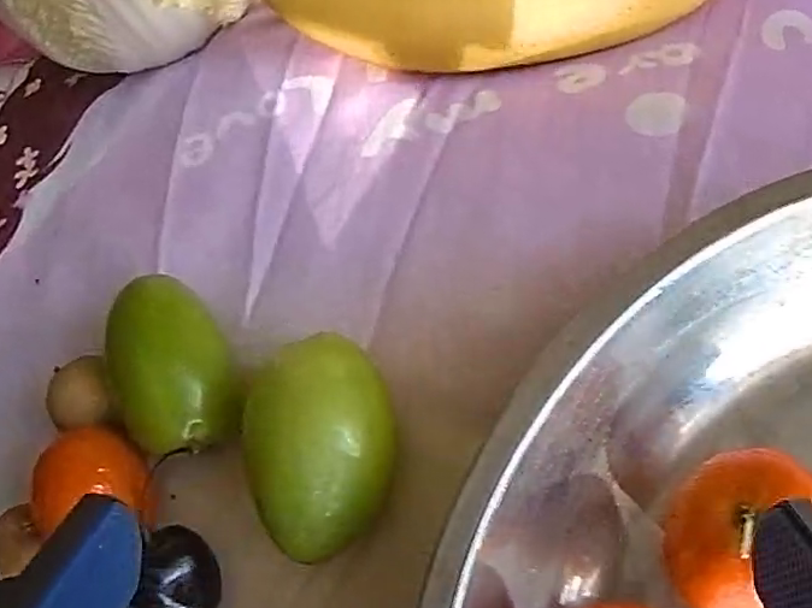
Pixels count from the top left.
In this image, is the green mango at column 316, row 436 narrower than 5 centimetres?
yep

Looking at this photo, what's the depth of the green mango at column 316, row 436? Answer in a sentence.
The green mango at column 316, row 436 is at a depth of 15.7 centimetres.

